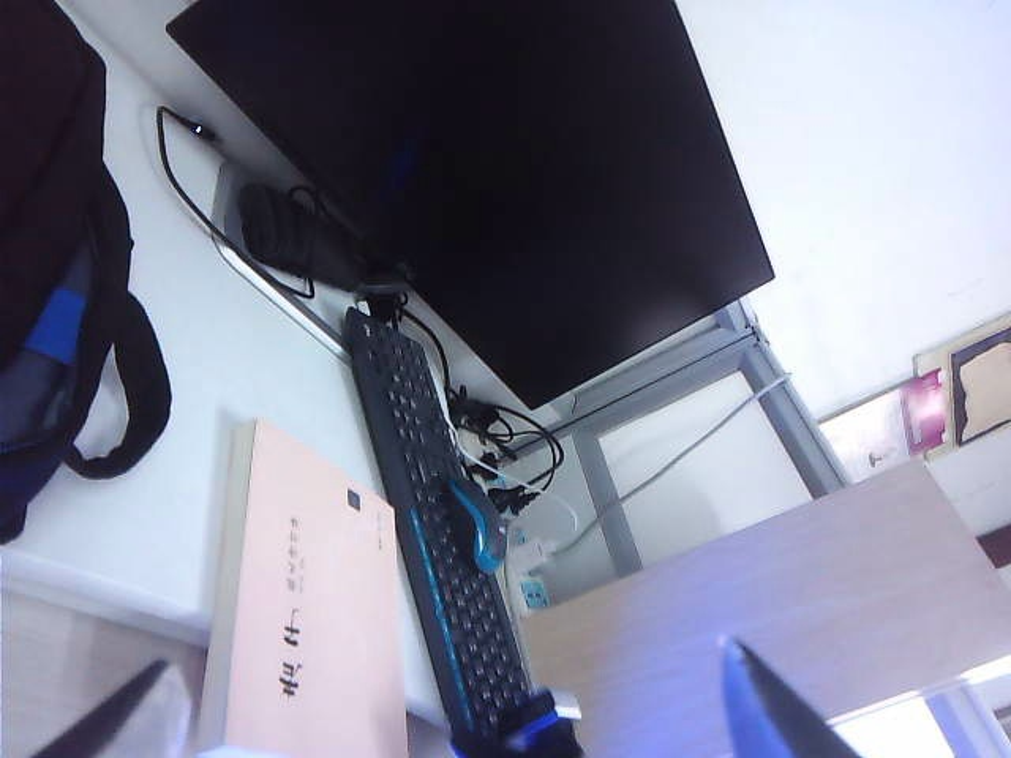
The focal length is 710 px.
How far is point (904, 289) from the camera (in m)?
1.078
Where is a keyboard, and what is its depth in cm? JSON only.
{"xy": [482, 679], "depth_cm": 60.7}
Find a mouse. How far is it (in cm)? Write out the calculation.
Pixel: (479, 528)
Edge pixels: (471, 482), (487, 572)
Size in the image = sqrt((487 - 471)^2 + (572 - 482)^2) = 91 px
Physical size ≈ 8.6 cm
Depth = focal length * physical size / size in the image = 710 * 8.6 / 91 = 67.1 cm
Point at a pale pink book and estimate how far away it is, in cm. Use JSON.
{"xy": [304, 682], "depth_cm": 41.7}
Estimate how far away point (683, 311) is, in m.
0.798
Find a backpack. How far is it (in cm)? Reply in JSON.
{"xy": [68, 307], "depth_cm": 33.6}
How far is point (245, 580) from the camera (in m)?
0.414
